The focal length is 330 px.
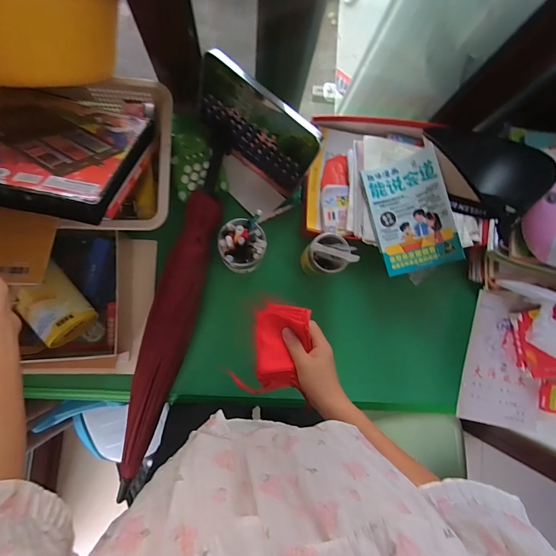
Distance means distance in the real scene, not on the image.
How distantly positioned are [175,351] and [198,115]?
0.46m

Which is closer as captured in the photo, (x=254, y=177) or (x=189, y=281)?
(x=189, y=281)

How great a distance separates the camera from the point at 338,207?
66.2 centimetres

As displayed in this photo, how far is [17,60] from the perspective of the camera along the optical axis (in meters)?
0.50

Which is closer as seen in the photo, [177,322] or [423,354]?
[177,322]

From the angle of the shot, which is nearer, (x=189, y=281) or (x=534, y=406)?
(x=189, y=281)

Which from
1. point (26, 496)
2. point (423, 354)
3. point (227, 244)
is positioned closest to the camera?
point (26, 496)

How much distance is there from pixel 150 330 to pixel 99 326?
10.2cm

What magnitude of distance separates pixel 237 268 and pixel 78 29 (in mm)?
438

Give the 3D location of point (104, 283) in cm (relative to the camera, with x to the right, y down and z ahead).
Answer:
(-32.3, 1.1, 61.9)

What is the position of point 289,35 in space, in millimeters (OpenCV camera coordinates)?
(19, -414, 567)

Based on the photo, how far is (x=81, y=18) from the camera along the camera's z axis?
1.579 feet

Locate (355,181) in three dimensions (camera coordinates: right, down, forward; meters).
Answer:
(0.150, -0.186, 0.643)

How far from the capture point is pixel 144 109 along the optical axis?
0.60m

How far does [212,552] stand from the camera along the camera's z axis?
155 mm

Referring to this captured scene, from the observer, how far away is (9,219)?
52.4 cm

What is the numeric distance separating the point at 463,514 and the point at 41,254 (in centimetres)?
64.2

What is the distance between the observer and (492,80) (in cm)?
55.1

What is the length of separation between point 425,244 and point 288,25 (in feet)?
1.44

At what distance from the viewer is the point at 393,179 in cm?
62.3

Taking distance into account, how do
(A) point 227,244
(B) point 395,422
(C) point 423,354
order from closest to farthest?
(A) point 227,244 < (C) point 423,354 < (B) point 395,422

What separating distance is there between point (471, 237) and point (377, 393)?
14.80 inches

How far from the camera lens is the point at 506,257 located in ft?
2.03
